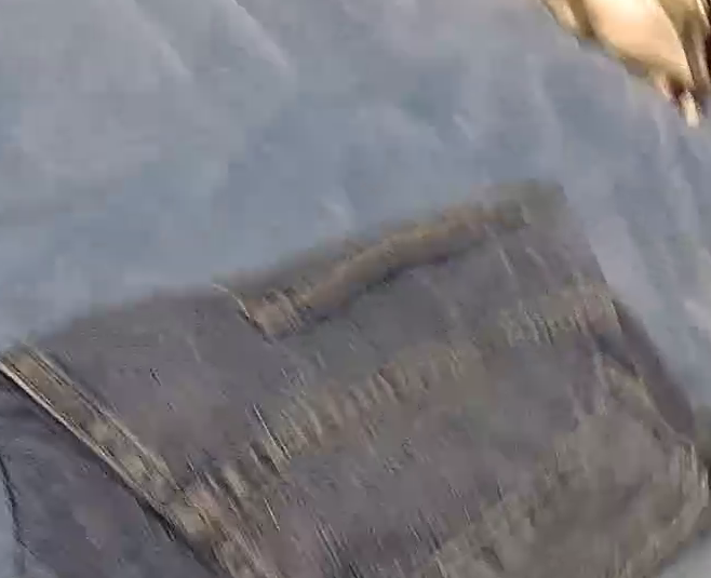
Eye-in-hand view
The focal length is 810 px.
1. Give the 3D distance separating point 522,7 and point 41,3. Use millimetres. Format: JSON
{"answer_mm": 268}
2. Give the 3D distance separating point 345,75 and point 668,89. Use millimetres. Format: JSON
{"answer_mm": 229}
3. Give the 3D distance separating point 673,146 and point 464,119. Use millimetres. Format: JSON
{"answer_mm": 122}
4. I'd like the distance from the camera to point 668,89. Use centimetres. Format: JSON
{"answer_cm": 47.8}
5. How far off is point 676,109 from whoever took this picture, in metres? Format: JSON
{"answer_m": 0.438}
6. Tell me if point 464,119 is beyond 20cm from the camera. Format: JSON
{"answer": true}
